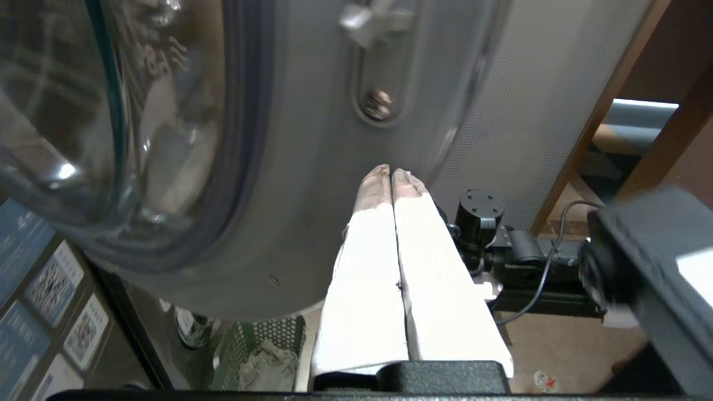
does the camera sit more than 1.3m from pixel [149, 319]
no
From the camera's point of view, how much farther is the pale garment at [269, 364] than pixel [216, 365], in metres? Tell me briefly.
Around 0.224m, I think.
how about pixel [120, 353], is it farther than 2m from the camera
no
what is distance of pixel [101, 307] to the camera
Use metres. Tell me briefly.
Looks like 0.746m.
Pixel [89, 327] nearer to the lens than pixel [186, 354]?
yes
